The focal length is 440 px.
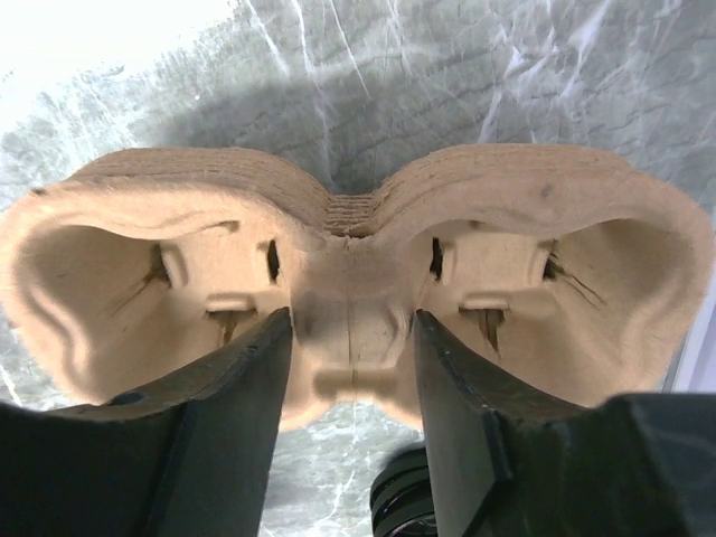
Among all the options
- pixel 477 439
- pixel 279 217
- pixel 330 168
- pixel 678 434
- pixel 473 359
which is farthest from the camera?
pixel 330 168

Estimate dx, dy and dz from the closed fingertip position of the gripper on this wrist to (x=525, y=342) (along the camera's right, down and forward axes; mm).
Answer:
(67, 11, 21)

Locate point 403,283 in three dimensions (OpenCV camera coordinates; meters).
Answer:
(0.011, 0.005, 0.134)

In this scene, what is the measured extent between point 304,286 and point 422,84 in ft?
0.301

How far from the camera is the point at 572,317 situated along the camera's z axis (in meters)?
0.161

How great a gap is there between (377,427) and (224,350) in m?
0.218

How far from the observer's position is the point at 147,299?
6.72 inches

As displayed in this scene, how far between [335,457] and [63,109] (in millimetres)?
269

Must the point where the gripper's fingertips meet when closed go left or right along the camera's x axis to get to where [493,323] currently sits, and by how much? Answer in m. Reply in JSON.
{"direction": "right", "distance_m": 0.056}

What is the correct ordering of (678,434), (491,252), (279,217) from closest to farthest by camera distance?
(678,434), (279,217), (491,252)

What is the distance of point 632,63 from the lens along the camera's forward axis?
0.161 m

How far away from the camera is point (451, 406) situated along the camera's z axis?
81 mm

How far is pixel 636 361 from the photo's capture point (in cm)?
14.2

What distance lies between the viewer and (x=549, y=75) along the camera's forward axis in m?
0.164

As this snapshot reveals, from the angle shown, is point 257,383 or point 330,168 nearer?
point 257,383

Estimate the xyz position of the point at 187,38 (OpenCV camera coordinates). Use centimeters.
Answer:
(-6.6, -8.3, 15.9)

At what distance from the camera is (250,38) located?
0.159 m

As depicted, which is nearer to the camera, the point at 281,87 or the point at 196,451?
the point at 196,451

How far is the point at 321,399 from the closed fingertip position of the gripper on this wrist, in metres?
0.032

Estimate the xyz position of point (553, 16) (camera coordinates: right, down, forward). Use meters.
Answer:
(0.066, -0.088, 0.153)

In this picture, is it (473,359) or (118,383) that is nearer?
(473,359)

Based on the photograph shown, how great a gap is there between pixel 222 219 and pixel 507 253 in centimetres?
10.0

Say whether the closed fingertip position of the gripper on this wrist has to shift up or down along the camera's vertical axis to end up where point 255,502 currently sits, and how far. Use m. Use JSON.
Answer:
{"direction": "down", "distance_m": 0.039}

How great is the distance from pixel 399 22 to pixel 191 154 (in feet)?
0.282

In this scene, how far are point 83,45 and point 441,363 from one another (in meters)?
0.172

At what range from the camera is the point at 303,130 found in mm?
179

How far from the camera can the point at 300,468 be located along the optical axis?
0.332 metres
